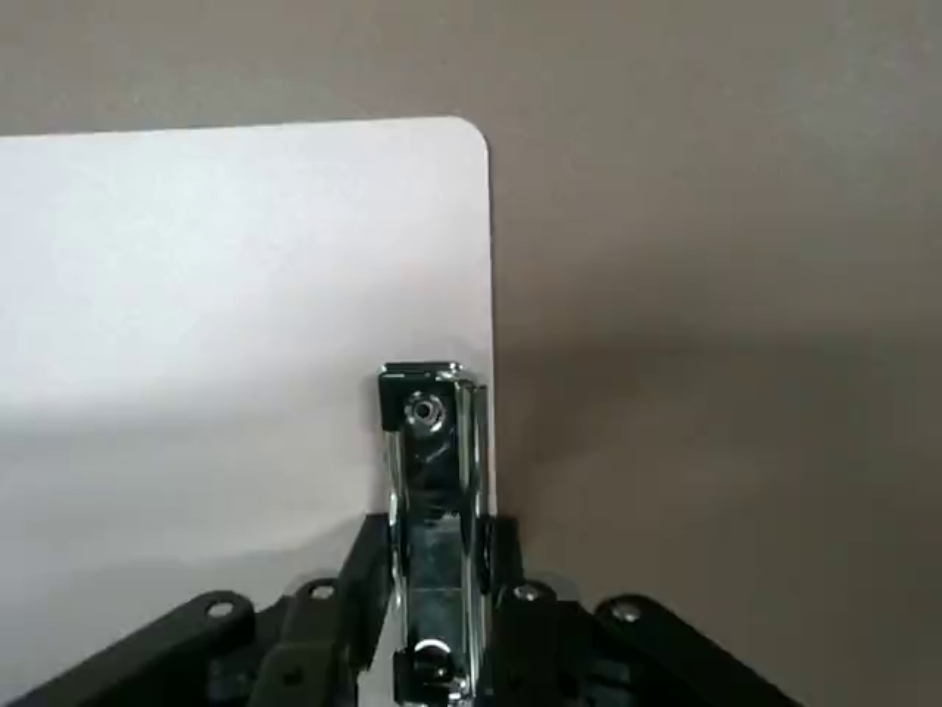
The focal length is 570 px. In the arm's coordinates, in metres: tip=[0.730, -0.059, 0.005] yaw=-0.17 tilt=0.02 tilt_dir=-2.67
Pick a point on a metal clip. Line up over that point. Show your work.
Metal clip: at (430, 501)
Spot straight below the gripper: (443, 546)
Offset right in the image ≈ -0.002 m
Offset up in the image ≈ 0.018 m
Image right, in the arm's axes = (cos(yaw), sin(yaw)) = (cos(-0.17), sin(-0.17)) = (0.986, -0.169)
Image up, in the arm's axes = (-sin(yaw), cos(yaw)) = (0.169, 0.986)
Move = offset right · image right + offset up · image up = -0.002 · (0.986, -0.169) + 0.018 · (0.169, 0.986) = (0.001, 0.018) m
Target = tip + move = (0.730, -0.059) + (0.001, 0.018) = (0.731, -0.041) m
Distance to move = √(0.001² + 0.018²) = 0.018 m
Lined up to begin with (within 0.02 m)? 0.018 < 0.02, so yes
